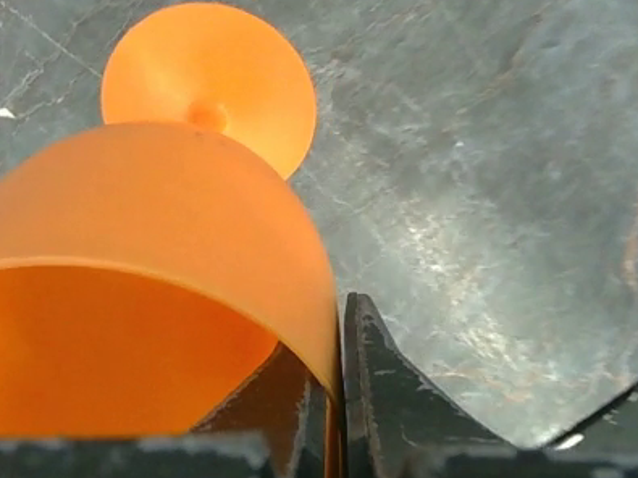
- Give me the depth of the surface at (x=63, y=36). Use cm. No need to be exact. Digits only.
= 34
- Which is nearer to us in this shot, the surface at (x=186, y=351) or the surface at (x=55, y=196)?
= surface at (x=55, y=196)
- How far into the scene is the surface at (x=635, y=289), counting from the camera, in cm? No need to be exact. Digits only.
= 42
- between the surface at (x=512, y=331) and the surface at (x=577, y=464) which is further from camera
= surface at (x=512, y=331)
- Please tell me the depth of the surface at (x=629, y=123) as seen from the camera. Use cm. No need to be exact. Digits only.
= 40
